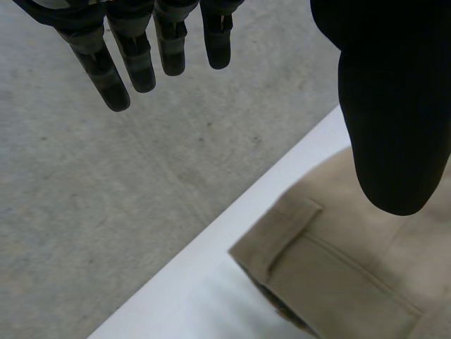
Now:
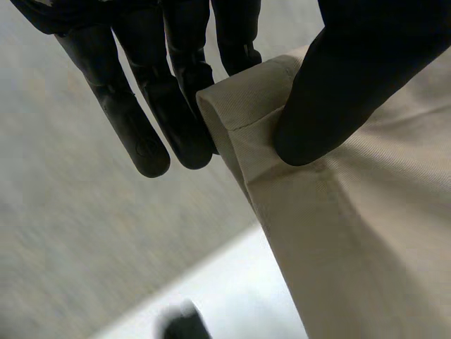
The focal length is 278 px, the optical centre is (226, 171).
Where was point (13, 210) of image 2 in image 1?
out of view
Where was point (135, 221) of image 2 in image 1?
[32, 276]
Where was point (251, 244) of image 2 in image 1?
[169, 276]
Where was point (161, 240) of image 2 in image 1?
[67, 291]
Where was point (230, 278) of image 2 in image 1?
[146, 321]
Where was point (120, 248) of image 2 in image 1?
[15, 312]
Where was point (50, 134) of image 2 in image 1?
out of view
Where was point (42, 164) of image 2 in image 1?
out of view
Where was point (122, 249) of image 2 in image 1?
[18, 312]
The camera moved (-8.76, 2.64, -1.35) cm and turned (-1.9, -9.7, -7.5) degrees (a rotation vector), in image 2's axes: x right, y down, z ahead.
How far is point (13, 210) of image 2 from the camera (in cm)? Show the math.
Same point in image 1: out of view, so can't triangulate
Depth ≈ 46.9 cm
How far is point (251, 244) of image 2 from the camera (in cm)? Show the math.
Same point in image 1: (169, 276)
Lens distortion: small
Corrected for the turn = (169, 276) rotated by (1.9, 9.7, 7.5) degrees = (205, 258)
Parallax in x = 205 − 251 = -46 px
Pixels from centre = 205 − 226 = -21 px
Depth = (focal length × move right − pixels from centre × move ahead) ÷ parallax = (278 × (-8.76) − (-21) × (-1.35)) ÷ (-46) = (-2435.28 − 28.35) ÷ (-46) = -2463.63 ÷ (-46) = 53.6 cm
